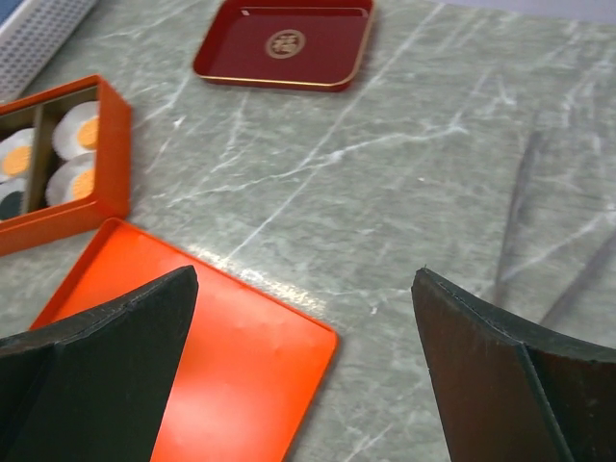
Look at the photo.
(1) Which of the two, point x=601, y=235 or point x=262, y=107, is further from the camera? Tell me briefly.
Solution: For point x=601, y=235 versus point x=262, y=107, the deeper object is point x=262, y=107.
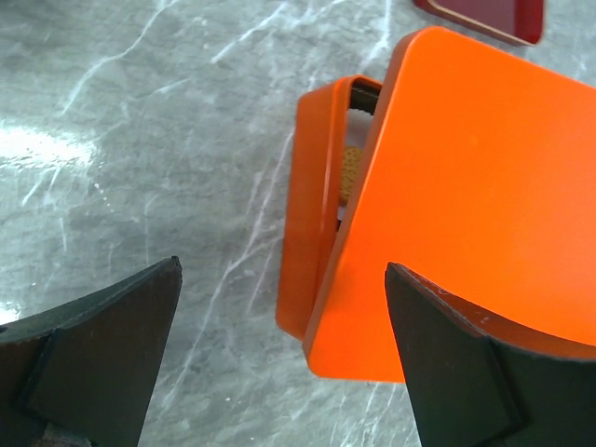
(2) Which of the two, point x=359, y=390 or point x=274, y=48, is further from the camera? Tell me briefly.
Solution: For point x=359, y=390 versus point x=274, y=48, the deeper object is point x=359, y=390.
